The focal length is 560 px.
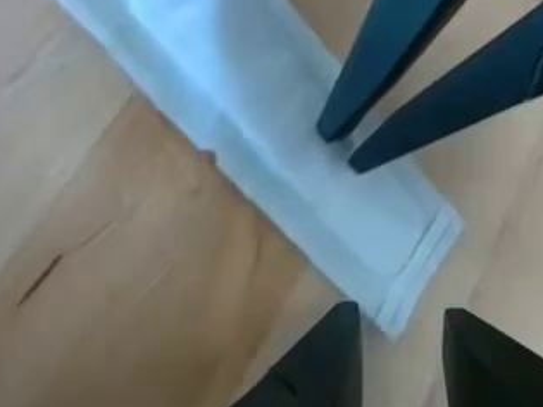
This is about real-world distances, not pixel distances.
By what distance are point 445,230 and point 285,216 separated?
42mm

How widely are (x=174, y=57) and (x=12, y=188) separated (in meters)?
0.033

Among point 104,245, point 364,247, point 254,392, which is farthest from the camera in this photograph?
point 364,247

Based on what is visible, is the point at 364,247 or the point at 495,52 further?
the point at 364,247

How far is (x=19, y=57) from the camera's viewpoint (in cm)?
8.8

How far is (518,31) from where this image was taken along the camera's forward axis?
0.264ft

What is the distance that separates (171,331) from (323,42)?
0.203 ft

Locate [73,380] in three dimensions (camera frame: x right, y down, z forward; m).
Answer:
(-0.030, 0.027, 0.089)

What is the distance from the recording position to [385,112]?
0.120 meters

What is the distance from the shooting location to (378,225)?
11.7 cm

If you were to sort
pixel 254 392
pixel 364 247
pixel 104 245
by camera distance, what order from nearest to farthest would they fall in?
pixel 254 392, pixel 104 245, pixel 364 247

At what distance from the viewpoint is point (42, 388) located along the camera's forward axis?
0.087 meters

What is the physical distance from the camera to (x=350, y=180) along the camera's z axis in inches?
4.47

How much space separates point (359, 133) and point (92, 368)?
6.6 centimetres

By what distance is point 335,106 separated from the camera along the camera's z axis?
10.4cm

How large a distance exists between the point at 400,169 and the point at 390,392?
4.8 cm

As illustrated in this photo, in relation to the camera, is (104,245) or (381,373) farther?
(381,373)

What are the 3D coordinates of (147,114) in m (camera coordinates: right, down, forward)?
(-0.020, -0.014, 0.096)

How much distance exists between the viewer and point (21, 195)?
0.087 metres

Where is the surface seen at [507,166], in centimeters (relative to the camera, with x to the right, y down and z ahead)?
(6.0, -1.0, 13.6)

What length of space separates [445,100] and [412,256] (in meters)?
0.041

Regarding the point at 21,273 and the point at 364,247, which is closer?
the point at 21,273

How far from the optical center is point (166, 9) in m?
0.098
